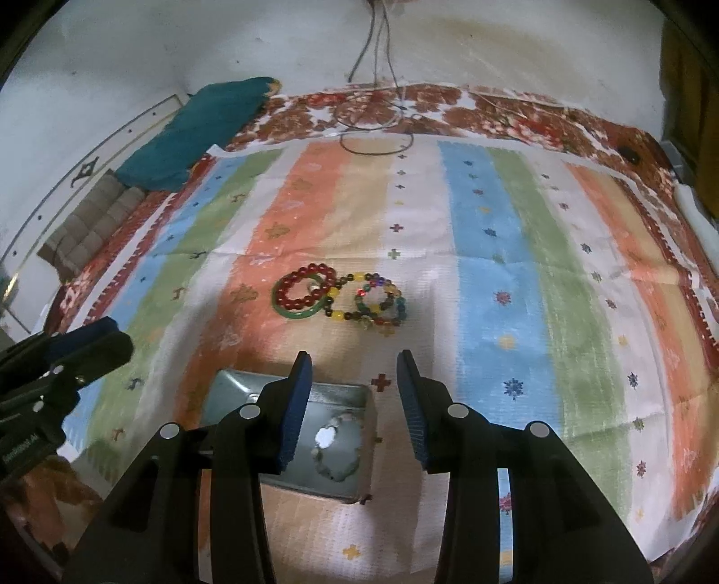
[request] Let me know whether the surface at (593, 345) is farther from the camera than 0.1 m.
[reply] Yep
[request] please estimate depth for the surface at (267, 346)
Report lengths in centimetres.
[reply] 29.7 cm
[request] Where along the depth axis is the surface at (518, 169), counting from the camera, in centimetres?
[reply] 47.7 cm
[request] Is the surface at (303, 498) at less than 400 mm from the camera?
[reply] Yep
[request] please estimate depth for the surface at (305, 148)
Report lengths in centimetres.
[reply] 59.8 cm
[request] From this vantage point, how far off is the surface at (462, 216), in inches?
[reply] 15.4 in
